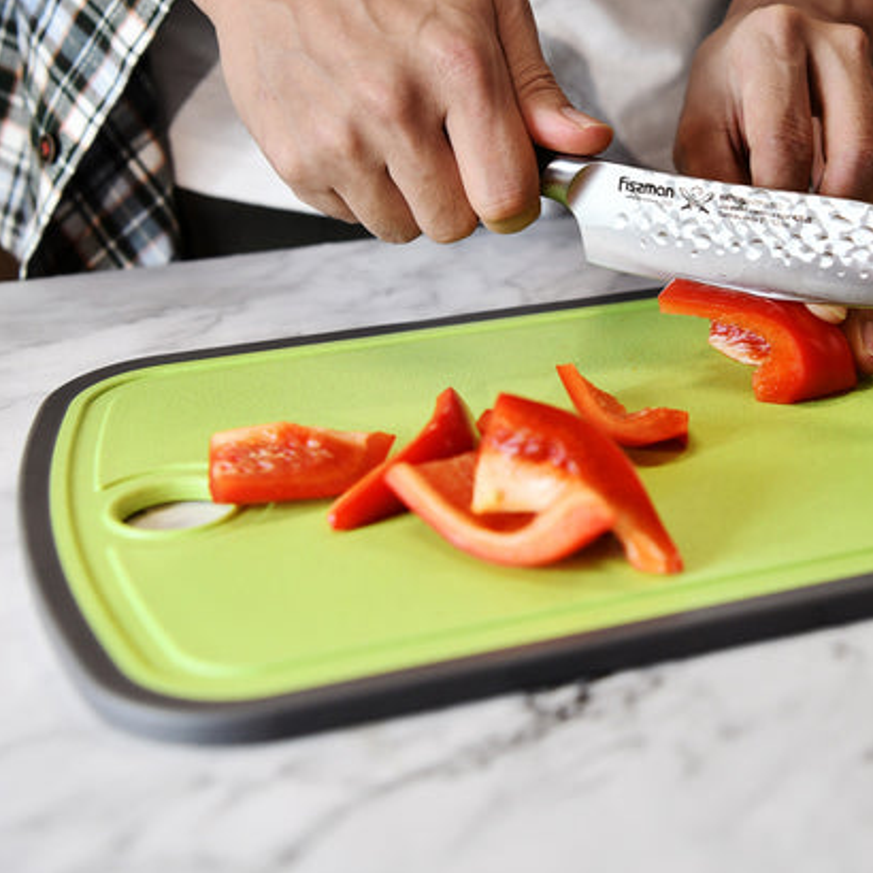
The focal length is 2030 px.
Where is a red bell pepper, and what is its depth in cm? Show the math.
Pixel: (499, 529)
Edges: (386, 480), (607, 531)
Size in the image = sqrt((607 - 386)**2 + (531 - 480)**2) = 227 px
Actual size ~ 6.4 cm
Depth = focal length * actual size / size in the image = 2030 * 6.4 / 227 = 57.2 cm
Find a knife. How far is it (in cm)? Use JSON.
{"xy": [752, 239], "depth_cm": 67.3}
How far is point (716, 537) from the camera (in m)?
0.58
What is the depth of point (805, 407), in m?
0.66
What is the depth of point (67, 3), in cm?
79.9
